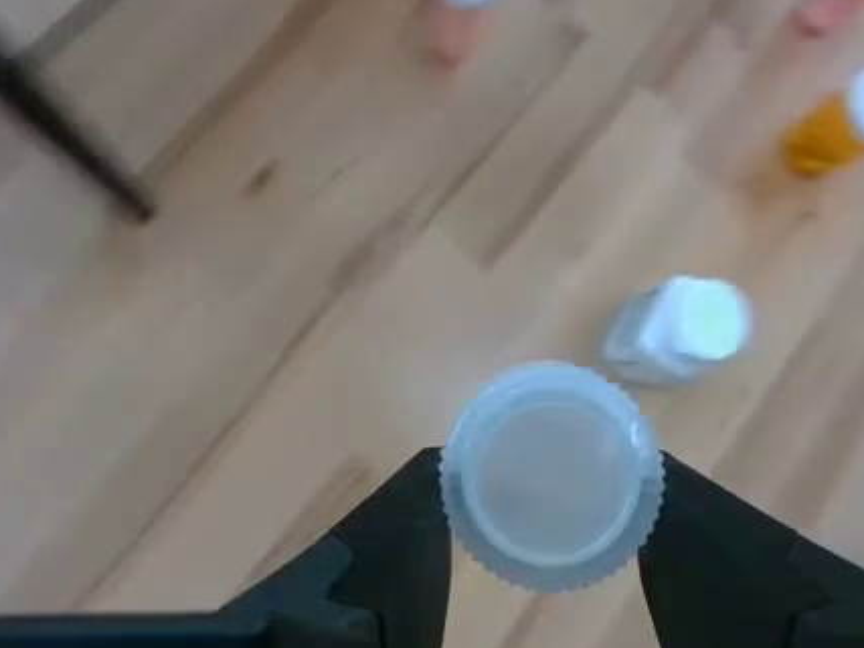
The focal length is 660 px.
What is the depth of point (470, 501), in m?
0.085
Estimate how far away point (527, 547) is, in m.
0.083
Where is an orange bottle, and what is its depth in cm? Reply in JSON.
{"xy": [846, 120], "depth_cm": 36.3}
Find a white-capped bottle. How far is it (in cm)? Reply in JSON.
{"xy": [549, 476], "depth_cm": 8.4}
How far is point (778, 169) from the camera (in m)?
0.415
